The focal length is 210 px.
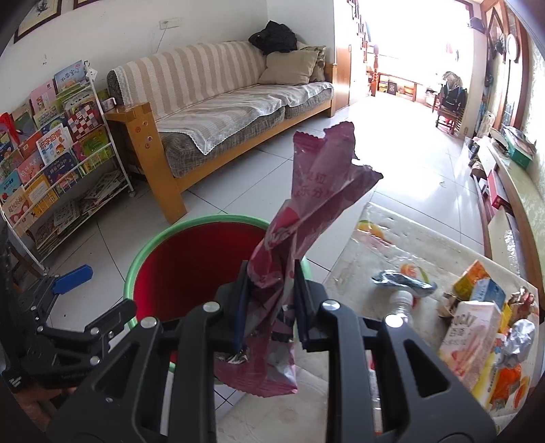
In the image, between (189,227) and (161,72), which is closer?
(189,227)

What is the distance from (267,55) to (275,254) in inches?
81.74

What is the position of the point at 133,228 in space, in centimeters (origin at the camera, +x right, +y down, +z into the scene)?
(-74.5, 7.8, 95.5)

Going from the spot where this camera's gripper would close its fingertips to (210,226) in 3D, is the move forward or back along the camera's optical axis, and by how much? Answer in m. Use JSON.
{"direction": "forward", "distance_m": 0.191}

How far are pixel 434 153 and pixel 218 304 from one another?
2.121 m

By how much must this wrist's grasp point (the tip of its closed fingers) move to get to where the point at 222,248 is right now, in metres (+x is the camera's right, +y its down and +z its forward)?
(-0.083, 0.023, 0.214)

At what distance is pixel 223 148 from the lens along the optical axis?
99.5cm

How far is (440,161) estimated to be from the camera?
1350 mm

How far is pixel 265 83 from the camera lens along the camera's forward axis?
162.5cm

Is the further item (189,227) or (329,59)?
(329,59)

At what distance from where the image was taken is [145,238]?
90.3 cm

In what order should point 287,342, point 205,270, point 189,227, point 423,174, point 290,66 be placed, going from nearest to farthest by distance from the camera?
1. point 287,342
2. point 189,227
3. point 205,270
4. point 423,174
5. point 290,66

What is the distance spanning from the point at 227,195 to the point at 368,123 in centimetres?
167.8

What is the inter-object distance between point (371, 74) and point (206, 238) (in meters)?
3.823

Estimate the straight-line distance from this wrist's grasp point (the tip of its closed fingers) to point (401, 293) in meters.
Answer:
0.181

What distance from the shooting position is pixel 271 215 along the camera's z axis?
971 millimetres

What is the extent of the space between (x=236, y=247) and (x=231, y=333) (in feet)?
0.914

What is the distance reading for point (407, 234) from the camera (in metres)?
0.299

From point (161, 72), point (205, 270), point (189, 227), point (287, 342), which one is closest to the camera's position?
point (287, 342)

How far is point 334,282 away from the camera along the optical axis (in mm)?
255

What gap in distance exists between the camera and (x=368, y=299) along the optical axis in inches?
9.12

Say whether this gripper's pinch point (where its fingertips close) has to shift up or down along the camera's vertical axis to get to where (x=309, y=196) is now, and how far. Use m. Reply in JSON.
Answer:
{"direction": "up", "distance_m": 0.045}

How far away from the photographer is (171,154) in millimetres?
784

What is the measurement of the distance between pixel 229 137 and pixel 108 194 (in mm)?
828

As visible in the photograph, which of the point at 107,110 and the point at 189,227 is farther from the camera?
the point at 107,110

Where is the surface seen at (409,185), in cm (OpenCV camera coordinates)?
(87.2, -17.5, 110.5)

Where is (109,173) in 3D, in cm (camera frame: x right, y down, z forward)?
(-116.9, -28.9, 116.3)
